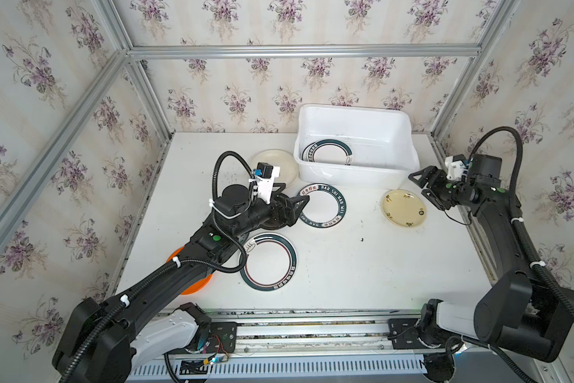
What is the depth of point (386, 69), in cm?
108.4
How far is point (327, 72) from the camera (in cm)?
109.9
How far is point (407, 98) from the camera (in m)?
1.179
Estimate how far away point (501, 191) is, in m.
0.585
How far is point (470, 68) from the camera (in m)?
1.032
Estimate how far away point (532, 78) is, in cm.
81.7
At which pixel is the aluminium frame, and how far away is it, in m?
(476, 51), 0.988 m
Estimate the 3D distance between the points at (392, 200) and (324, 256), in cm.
32.7
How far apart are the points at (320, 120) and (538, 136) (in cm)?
68.1
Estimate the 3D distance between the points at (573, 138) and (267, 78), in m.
0.935
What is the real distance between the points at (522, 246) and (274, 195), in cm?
52.6
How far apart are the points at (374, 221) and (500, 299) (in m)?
0.558
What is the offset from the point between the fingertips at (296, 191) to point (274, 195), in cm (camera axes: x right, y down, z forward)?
-5.9, 1.3, 2.1
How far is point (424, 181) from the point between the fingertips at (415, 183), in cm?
8.8
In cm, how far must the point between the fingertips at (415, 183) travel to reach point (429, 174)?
9.6
